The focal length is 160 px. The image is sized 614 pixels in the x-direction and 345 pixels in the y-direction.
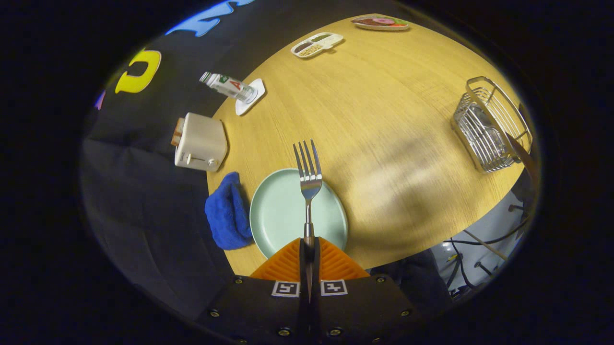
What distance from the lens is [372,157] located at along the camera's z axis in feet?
0.688

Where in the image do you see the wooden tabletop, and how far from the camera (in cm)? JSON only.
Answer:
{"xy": [383, 105], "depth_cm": 20.9}

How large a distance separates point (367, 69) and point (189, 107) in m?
0.757

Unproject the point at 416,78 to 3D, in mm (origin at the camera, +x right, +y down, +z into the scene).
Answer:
(188, -205, 173)

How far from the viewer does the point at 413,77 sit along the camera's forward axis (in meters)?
0.177

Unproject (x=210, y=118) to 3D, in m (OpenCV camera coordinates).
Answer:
(-0.379, -0.261, 0.465)

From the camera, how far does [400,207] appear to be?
17.4 cm

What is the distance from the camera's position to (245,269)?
33.2 centimetres

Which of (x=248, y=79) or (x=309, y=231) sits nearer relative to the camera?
(x=309, y=231)

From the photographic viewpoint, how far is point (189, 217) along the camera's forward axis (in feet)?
1.744

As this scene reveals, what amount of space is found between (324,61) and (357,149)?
0.310 meters

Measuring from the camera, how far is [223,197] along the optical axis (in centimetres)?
30.1

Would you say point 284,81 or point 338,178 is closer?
point 338,178

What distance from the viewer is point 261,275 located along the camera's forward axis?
77 millimetres

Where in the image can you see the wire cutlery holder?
[491, 127]

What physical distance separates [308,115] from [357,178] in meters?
0.178

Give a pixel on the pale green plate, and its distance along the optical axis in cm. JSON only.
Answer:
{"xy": [280, 211], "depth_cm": 27.5}

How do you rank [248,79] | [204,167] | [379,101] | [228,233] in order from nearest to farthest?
1. [379,101]
2. [228,233]
3. [204,167]
4. [248,79]

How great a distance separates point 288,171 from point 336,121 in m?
0.130

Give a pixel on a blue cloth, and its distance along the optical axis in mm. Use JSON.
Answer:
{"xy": [228, 213], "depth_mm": 290}

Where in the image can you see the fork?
(308,177)

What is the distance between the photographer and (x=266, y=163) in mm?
330
